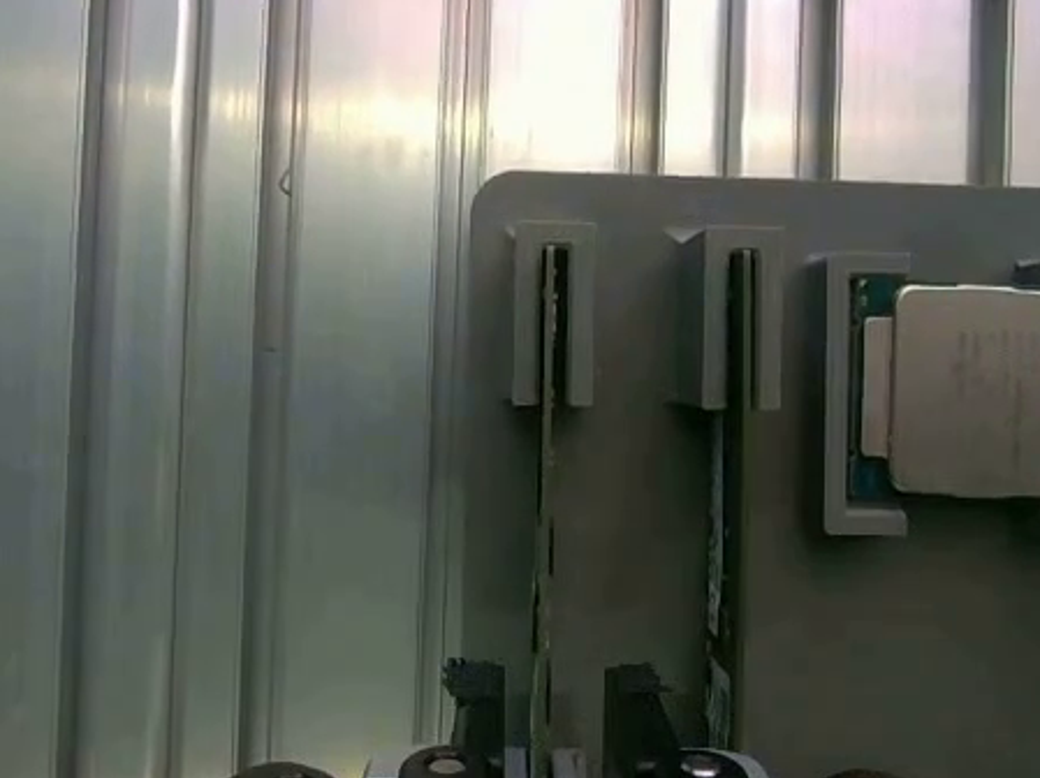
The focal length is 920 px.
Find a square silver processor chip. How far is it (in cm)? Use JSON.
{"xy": [976, 390], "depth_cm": 18.4}
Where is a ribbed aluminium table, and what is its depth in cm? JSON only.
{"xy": [119, 367], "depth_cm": 20.0}
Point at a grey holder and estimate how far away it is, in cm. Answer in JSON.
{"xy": [927, 644], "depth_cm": 19.6}
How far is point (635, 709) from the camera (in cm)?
13.0
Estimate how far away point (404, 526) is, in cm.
20.1
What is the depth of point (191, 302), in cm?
20.1
